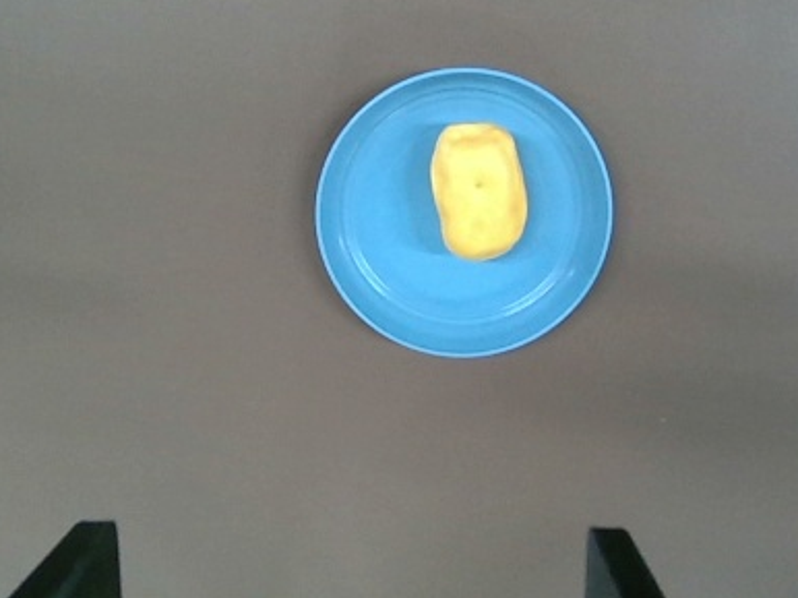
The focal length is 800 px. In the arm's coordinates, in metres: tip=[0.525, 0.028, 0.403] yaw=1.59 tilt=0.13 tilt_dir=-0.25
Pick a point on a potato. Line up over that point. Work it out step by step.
Potato: pixel (478, 187)
Spot straight below the gripper: (410, 199)
Offset right in the image ≈ 0.044 m
Offset up in the image ≈ 0.016 m
Image right, in the arm's axes = (cos(yaw), sin(yaw)) = (cos(1.59), sin(1.59)) = (-0.019, 1.000)
Image up, in the arm's axes = (-sin(yaw), cos(yaw)) = (-1.000, -0.019)
Move = offset right × image right + offset up × image up = 0.044 × (-0.019, 1.000) + 0.016 × (-1.000, -0.019) = (-0.017, 0.044) m
New position = tip + move = (0.525, 0.028) + (-0.017, 0.044) = (0.508, 0.072) m
Length of the move = √((-0.017)² + 0.044²) = 0.047 m
Lined up to begin with (within 0.02 m)? 0.047 ≥ 0.02, so no
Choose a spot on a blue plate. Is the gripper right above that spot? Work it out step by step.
Blue plate: pixel (441, 303)
Spot straight below the gripper: (410, 199)
Offset right in the image ≈ 0.021 m
Offset up in the image ≈ -0.074 m
Image right, in the arm's axes = (cos(yaw), sin(yaw)) = (cos(1.59), sin(1.59)) = (-0.019, 1.000)
Image up, in the arm's axes = (-sin(yaw), cos(yaw)) = (-1.000, -0.019)
Move = offset right × image right + offset up × image up = 0.021 × (-0.019, 1.000) + (-0.074) × (-1.000, -0.019) = (0.074, 0.022) m
New position = tip + move = (0.525, 0.028) + (0.074, 0.022) = (0.599, 0.050) m
Length of the move = √(0.074² + 0.022²) = 0.077 m
Lined up (within 0.02 m)? 0.077 ≥ 0.02, so no
